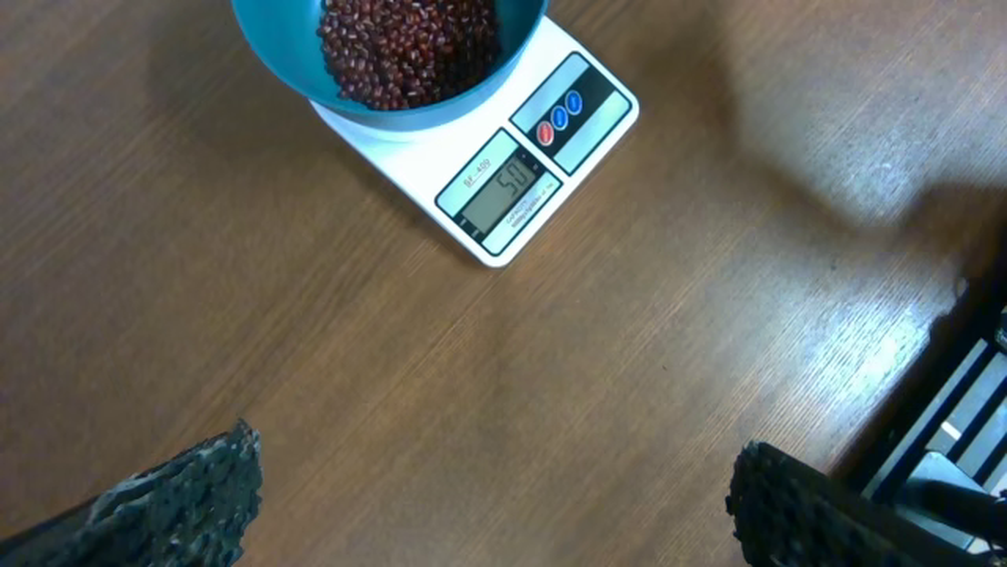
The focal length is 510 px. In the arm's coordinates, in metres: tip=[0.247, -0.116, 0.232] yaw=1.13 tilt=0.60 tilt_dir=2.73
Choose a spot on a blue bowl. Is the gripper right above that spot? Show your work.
Blue bowl: pixel (277, 22)
Where the gripper would land: (507, 389)
Offset right in the image ~ -0.132 m
Offset up in the image ~ 0.204 m
Image right, in the arm's axes = (cos(yaw), sin(yaw)) = (cos(1.13), sin(1.13)) = (0.427, 0.904)
Image up, in the arm's axes = (-sin(yaw), cos(yaw)) = (-0.904, 0.427)
Move = offset right * image right + offset up * image up = -0.132 * (0.427, 0.904) + 0.204 * (-0.904, 0.427) = (-0.241, -0.032) m
New position = tip + move = (0.247, -0.116) + (-0.241, -0.032) = (0.006, -0.148) m
Distance to move = sqrt((-0.241)**2 + (-0.032)**2) = 0.243 m
Lined up (within 0.02 m)? 0.243 >= 0.02, so no
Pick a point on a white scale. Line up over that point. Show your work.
White scale: pixel (491, 167)
Where the gripper would land: (507, 389)
Offset right in the image ~ -0.012 m
Offset up in the image ~ 0.142 m
Image right, in the arm's axes = (cos(yaw), sin(yaw)) = (cos(1.13), sin(1.13)) = (0.427, 0.904)
Image up, in the arm's axes = (-sin(yaw), cos(yaw)) = (-0.904, 0.427)
Move = offset right * image right + offset up * image up = -0.012 * (0.427, 0.904) + 0.142 * (-0.904, 0.427) = (-0.133, 0.050) m
New position = tip + move = (0.247, -0.116) + (-0.133, 0.050) = (0.114, -0.066) m
Distance to move = sqrt((-0.133)**2 + 0.050**2) = 0.142 m
Lined up already (within 0.02 m)? 0.142 >= 0.02, so no
